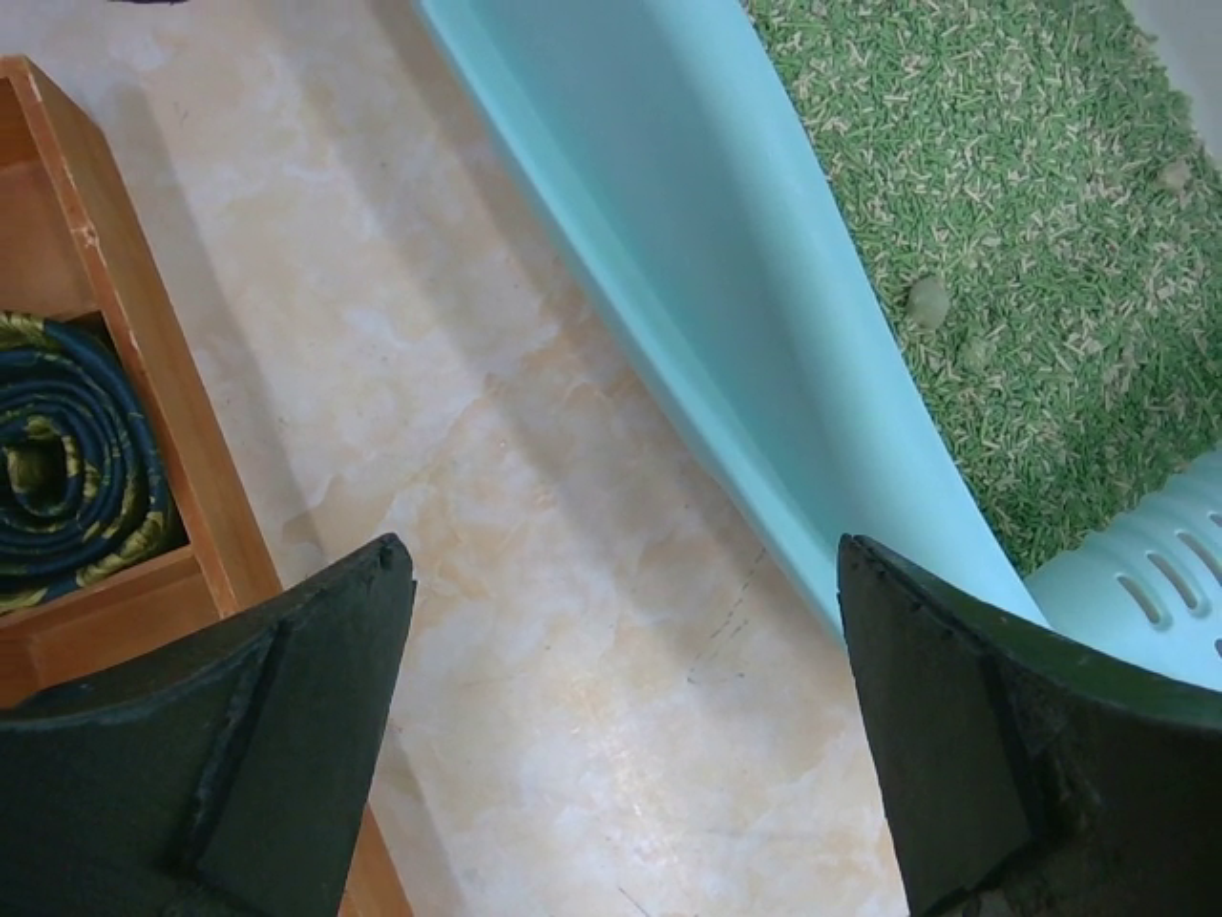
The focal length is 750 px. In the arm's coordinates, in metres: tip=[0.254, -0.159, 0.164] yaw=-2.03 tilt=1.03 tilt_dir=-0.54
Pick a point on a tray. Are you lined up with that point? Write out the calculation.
Tray: pixel (140, 381)
Spot straight below the gripper: (584, 567)
Gap right in the picture ≈ -0.145 m
Gap up in the picture ≈ 0.058 m
Picture right, in the arm's axes = (cos(yaw), sin(yaw)) = (cos(-2.03), sin(-2.03)) = (-0.443, -0.896)
Picture up, in the arm's axes = (-sin(yaw), cos(yaw)) = (0.896, -0.443)
Move = gap right × picture right + gap up × picture up = -0.145 × (-0.443, -0.896) + 0.058 × (0.896, -0.443) = (0.116, 0.104) m
Goal = tip + move = (0.254, -0.159) + (0.116, 0.104) = (0.370, -0.055) m
Length of the move = √(0.116² + 0.104²) = 0.156 m
Lined up (within 0.02 m)? 0.156 ≥ 0.02, so no
